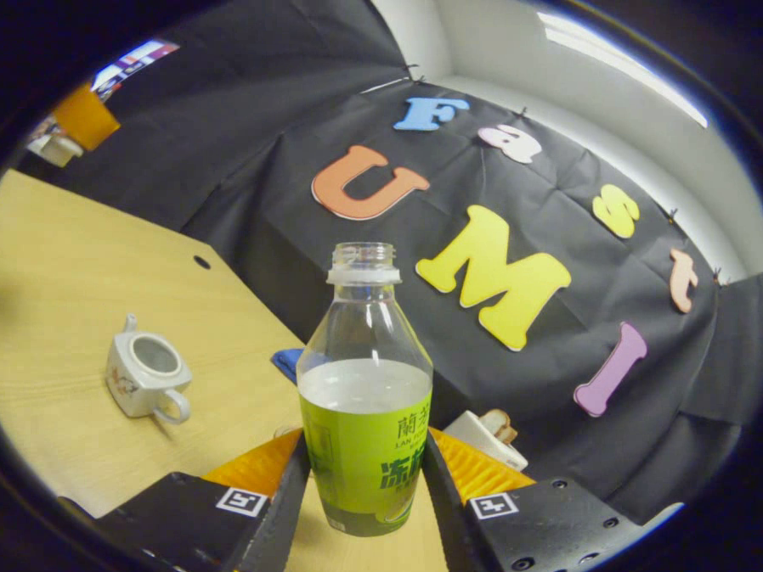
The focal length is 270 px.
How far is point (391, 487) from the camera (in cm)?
9.9
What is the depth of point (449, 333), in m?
0.66
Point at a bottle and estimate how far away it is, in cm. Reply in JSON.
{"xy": [364, 370], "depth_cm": 9.8}
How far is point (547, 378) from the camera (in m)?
0.57
